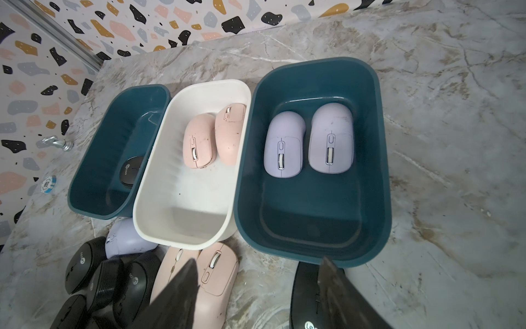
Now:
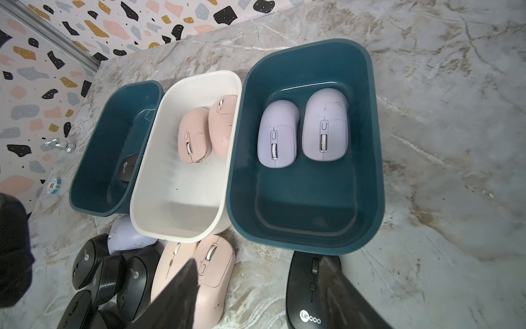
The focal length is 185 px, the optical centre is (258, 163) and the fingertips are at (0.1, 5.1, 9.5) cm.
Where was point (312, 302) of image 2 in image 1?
[317, 313]
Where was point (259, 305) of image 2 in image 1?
[262, 315]
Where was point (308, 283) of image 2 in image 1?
[313, 294]
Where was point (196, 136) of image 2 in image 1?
[202, 142]
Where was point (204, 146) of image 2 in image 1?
[209, 152]
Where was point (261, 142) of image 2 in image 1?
[268, 152]
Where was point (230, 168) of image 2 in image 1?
[238, 176]
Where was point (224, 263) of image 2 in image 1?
[227, 272]
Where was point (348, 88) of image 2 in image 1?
[353, 104]
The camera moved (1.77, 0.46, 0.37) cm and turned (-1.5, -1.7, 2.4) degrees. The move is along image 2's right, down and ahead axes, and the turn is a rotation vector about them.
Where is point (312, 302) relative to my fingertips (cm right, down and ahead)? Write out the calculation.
Match in image 1: (317, 313)
Lens distortion: small
Corrected for the turn = (317, 313) rotated by (1.5, 1.7, -2.4) degrees = (328, 304)
Disparity in x = 328 − 312 = 16 px
Pixels from centre = 328 − 258 = 70 px
Depth = (focal length × move right − pixels from centre × move ahead) ÷ disparity = (185 × 1.77 − 70 × 0.37) ÷ 16 = (327.45 − 25.9) ÷ 16 = 301.55 ÷ 16 = 18.8 cm
Right of the camera ≈ 5.5 cm
Down from the camera ≈ 13.2 cm
From the fingertips = (right, down, depth) − fingertips = (5.5, 13.2, 18.8) − (0.1, 5.1, 9.5) = (5.4, 8.1, 9.3) cm
Between the fingers? no
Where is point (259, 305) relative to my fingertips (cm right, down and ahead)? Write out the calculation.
Match in image 1: (262, 315)
Lens distortion: small
Corrected for the turn = (262, 315) rotated by (1.5, 1.7, -2.4) degrees = (273, 307)
Disparity in x = 273 − 259 = 14 px
Pixels from centre = 273 − 258 = 15 px
Depth = (focal length × move right − pixels from centre × move ahead) ÷ disparity = (185 × 1.77 − 15 × 0.37) ÷ 14 = (327.45 − 5.55) ÷ 14 = 321.9 ÷ 14 = 23.0 cm
Right of the camera ≈ 0.1 cm
Down from the camera ≈ 16.5 cm
From the fingertips = (right, down, depth) − fingertips = (0.1, 16.5, 23.0) − (0.1, 5.1, 9.5) = (0.0, 11.4, 13.5) cm
Between the fingers? no
